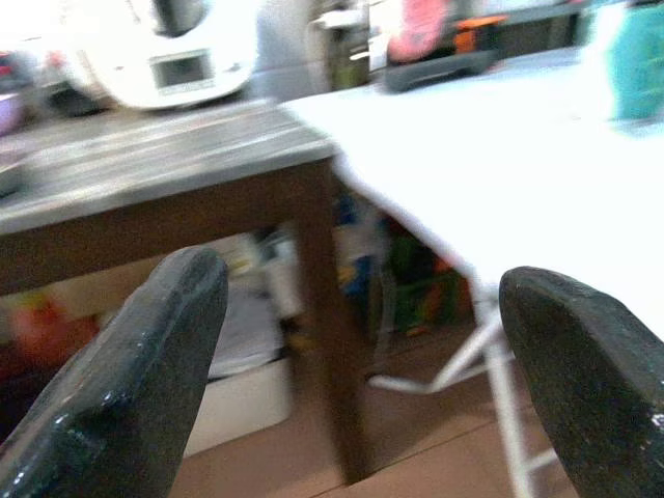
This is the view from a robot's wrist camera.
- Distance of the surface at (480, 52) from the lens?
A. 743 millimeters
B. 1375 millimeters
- A
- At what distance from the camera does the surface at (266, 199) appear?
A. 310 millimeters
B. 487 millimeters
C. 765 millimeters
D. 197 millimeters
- B
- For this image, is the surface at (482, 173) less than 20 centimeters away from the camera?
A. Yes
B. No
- B
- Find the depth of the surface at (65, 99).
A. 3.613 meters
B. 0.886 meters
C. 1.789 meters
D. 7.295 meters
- B
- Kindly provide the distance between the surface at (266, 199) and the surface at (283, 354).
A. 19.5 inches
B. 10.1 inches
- A
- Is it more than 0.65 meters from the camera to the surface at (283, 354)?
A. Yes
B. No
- A
